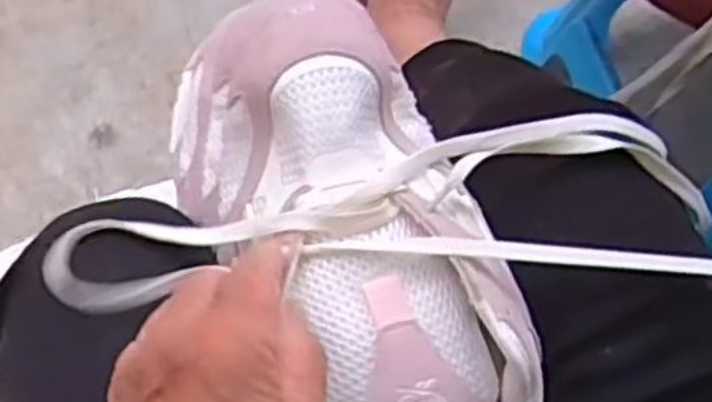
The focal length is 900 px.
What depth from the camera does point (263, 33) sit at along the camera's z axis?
394mm

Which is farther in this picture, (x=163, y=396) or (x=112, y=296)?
(x=112, y=296)

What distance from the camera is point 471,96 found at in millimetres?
512

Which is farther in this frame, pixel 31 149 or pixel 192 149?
pixel 31 149

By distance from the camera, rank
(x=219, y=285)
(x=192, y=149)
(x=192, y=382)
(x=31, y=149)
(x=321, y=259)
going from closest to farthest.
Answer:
(x=192, y=382), (x=219, y=285), (x=321, y=259), (x=192, y=149), (x=31, y=149)

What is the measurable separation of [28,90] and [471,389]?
617 mm

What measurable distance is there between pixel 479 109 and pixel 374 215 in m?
0.14

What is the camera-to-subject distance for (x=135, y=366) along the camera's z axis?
29.6 cm

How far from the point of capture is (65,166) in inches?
32.24

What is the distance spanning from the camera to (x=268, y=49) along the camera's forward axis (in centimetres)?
38.2

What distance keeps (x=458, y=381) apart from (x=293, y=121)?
0.407ft

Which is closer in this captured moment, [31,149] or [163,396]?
[163,396]

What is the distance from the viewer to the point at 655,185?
0.43 meters

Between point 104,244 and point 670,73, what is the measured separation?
0.42 metres

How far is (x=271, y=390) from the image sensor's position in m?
0.29

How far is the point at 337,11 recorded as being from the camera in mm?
398

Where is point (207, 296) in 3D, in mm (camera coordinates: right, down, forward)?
(-53, 34, 315)

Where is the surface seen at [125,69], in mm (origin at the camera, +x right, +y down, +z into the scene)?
(-221, -126, 854)

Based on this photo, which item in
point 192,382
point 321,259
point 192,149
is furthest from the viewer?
point 192,149

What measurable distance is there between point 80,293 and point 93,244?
23 millimetres

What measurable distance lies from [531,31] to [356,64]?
0.55 metres

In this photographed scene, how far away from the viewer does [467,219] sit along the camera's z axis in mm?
392

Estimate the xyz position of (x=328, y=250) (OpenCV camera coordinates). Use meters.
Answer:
(-0.011, 0.020, 0.362)
